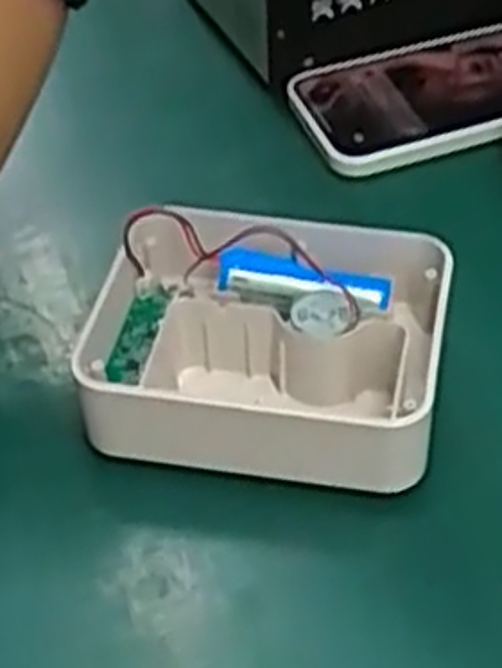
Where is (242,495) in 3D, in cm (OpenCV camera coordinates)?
(-0.2, 5.7, 44.1)

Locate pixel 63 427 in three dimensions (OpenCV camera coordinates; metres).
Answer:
(-0.072, 0.035, 0.480)

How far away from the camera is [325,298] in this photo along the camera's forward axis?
45.2 cm

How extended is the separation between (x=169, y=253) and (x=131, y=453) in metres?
0.087

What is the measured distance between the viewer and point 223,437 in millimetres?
421

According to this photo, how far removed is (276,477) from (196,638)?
61 mm

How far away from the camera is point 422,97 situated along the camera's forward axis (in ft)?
1.914

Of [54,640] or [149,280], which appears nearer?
[54,640]

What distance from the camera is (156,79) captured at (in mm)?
643

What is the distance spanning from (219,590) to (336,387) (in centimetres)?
8.6

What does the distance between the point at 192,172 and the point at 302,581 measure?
0.313 meters

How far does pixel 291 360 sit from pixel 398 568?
0.084 metres

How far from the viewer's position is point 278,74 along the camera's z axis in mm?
590

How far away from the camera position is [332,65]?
598 millimetres

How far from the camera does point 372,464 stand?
16.53 inches

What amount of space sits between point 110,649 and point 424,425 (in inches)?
4.91

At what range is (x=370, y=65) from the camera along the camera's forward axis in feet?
1.974

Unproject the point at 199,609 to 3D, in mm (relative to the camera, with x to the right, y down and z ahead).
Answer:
(-16, 91, 411)

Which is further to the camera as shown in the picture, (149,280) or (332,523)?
(149,280)

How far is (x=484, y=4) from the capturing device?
2.032 feet
